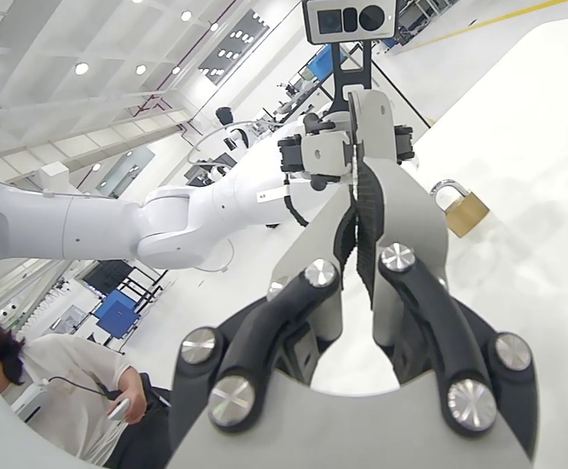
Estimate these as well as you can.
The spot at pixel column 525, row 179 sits 29 cm from the camera.
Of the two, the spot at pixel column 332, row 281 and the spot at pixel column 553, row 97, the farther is the spot at pixel column 553, row 97.
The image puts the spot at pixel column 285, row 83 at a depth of 515 cm.
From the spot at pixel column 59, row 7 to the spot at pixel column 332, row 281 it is 470 cm.
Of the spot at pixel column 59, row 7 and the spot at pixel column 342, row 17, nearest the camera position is the spot at pixel column 342, row 17.
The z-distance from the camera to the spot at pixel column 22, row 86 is 392 cm.
